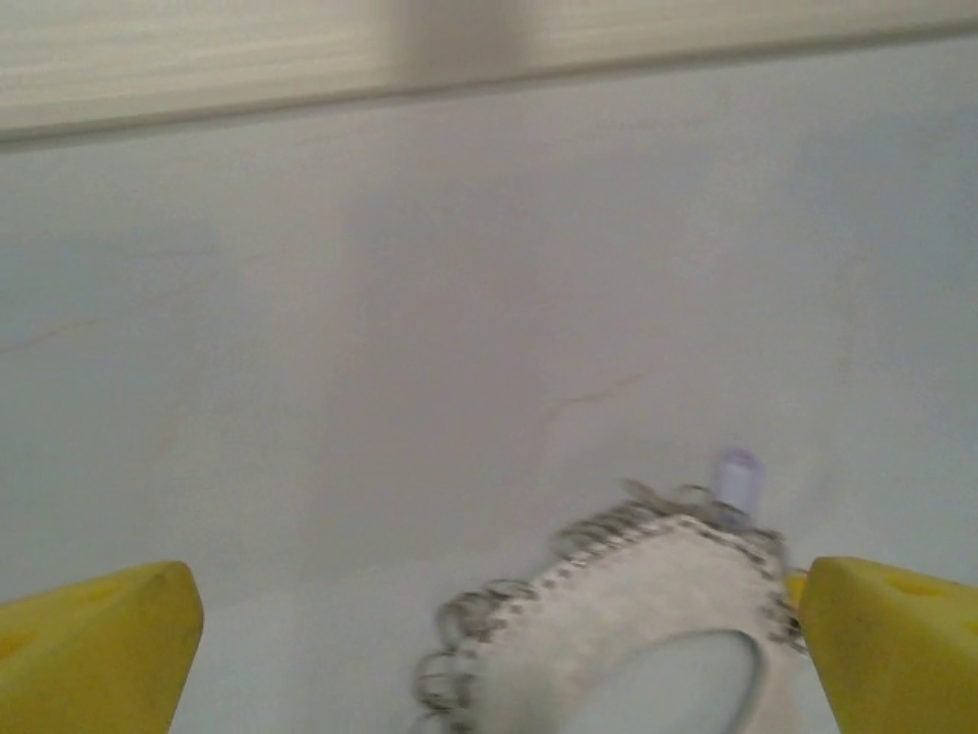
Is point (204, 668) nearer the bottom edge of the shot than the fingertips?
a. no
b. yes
b
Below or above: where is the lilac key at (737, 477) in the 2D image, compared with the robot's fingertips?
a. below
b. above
b
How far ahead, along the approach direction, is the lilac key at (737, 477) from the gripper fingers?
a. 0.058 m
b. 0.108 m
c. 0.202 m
c
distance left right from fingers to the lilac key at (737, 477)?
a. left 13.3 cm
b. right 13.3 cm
b
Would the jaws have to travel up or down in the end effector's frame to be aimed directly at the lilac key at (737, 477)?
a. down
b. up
a
